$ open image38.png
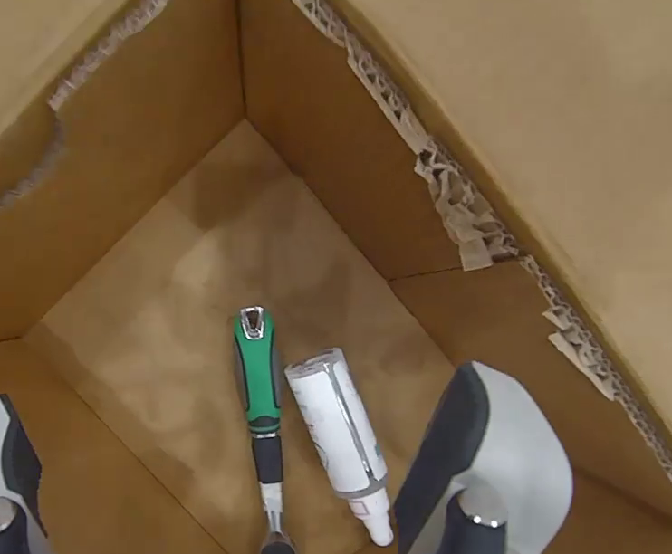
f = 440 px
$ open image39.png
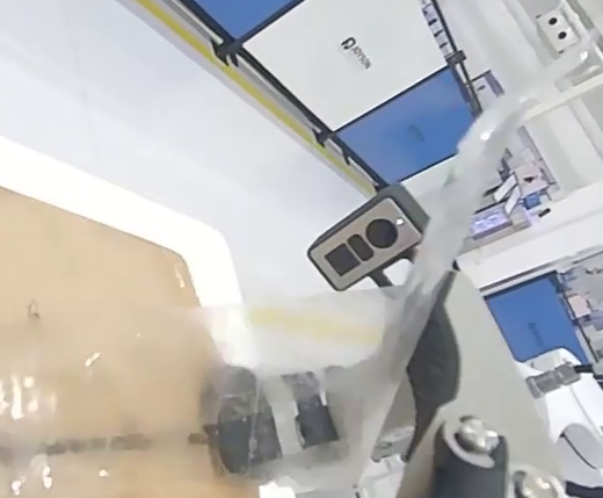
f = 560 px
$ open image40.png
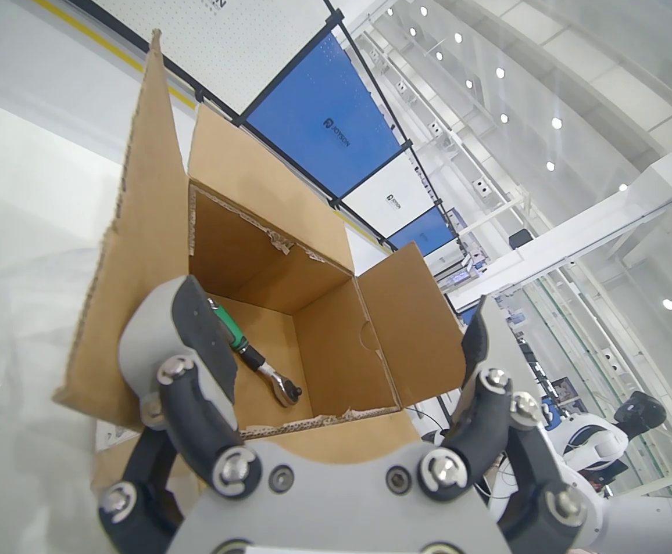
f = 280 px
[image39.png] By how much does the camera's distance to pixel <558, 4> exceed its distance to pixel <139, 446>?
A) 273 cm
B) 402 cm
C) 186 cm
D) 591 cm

D

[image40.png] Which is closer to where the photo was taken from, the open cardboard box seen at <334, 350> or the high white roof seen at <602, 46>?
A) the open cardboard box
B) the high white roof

A

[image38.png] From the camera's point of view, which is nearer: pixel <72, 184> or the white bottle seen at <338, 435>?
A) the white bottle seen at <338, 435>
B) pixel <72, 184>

B

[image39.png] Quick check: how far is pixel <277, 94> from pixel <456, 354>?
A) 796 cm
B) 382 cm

B

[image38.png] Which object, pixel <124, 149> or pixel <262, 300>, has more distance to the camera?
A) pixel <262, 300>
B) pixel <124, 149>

A

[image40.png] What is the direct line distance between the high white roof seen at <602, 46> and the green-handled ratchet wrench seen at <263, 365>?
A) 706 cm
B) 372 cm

A

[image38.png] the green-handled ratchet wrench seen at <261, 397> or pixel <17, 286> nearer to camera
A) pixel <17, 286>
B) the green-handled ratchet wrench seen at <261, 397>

A

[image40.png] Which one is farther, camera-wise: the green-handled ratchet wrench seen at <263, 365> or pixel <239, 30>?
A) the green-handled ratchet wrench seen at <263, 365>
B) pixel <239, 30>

B

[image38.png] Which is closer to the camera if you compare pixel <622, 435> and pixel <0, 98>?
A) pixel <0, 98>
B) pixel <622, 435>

A

